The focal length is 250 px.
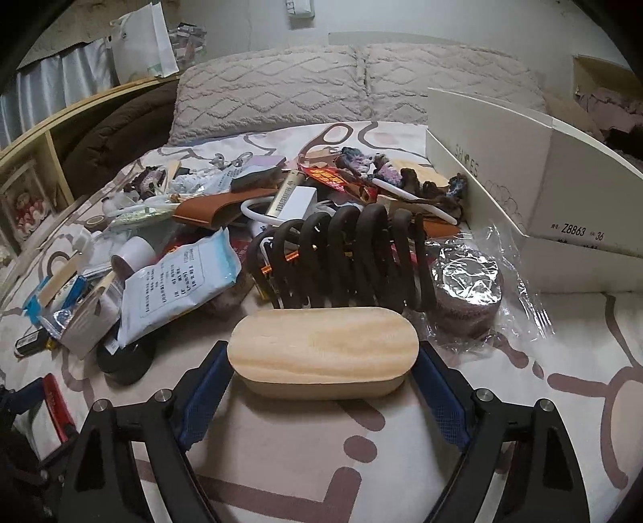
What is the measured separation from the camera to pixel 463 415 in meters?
0.061

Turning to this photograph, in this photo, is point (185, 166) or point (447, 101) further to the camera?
point (185, 166)

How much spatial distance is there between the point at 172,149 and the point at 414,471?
715mm

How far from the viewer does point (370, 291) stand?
0.119m

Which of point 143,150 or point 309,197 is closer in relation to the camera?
point 309,197

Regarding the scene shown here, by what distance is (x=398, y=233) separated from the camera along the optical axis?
0.103 m

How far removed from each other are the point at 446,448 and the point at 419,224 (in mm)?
101

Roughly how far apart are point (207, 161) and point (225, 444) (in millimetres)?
497

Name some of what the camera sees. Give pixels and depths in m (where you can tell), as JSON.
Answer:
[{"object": "white pouch", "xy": [177, 286], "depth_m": 0.131}, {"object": "dark brown coiled rack", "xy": [342, 258], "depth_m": 0.114}, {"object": "white shoebox", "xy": [535, 193]}, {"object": "wrapped tape roll", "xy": [468, 298], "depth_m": 0.109}]

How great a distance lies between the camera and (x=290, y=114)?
22.83 inches

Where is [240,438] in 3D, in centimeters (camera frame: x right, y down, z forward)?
(-3.9, 7.5, 9.3)

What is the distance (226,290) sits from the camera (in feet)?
0.457

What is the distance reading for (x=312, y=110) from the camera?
0.576 m

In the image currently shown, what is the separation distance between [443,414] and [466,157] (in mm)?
220

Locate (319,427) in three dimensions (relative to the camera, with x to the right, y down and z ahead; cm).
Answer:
(-0.2, 6.6, 9.5)

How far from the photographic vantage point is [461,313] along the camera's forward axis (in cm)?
10.6

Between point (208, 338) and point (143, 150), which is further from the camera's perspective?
point (143, 150)

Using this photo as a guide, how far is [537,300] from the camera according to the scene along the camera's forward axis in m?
0.128
